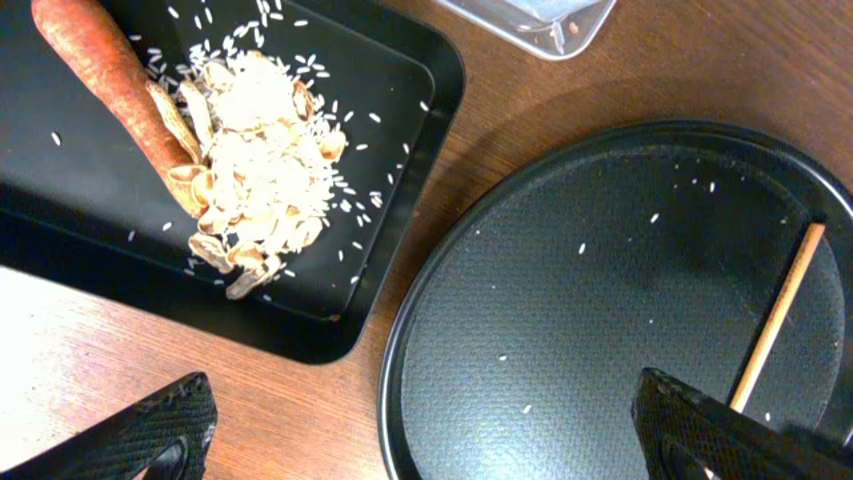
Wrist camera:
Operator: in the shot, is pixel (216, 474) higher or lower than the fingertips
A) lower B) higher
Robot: A
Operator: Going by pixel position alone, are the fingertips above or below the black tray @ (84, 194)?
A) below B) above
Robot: A
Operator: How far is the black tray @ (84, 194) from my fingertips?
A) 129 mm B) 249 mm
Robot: B
